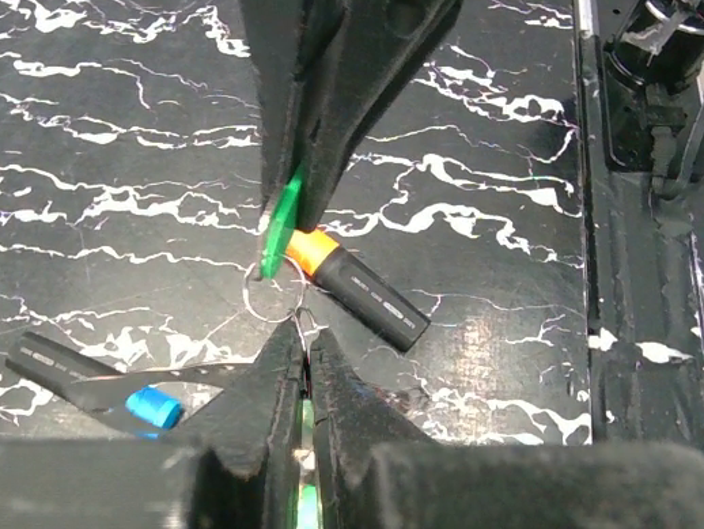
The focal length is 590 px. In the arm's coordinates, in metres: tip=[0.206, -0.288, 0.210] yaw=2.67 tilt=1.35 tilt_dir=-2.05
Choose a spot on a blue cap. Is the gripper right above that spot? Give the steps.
Blue cap: at (151, 405)
Going straight down, the gripper lands at: (305, 458)
Offset right in the image ≈ -0.085 m
Offset up in the image ≈ 0.025 m
Image right, in the arm's axes = (cos(yaw), sin(yaw)) = (cos(2.67), sin(2.67)) = (-0.891, 0.454)
Image up, in the arm's axes = (-sin(yaw), cos(yaw)) = (-0.454, -0.891)
Move = offset right × image right + offset up × image up = -0.085 × (-0.891, 0.454) + 0.025 × (-0.454, -0.891) = (0.064, -0.061) m
Goal = tip + move = (0.206, -0.288) + (0.064, -0.061) = (0.270, -0.349) m
Distance to move = √(0.064² + (-0.061)²) = 0.088 m
Lined up (within 0.02 m)? 0.088 ≥ 0.02, so no
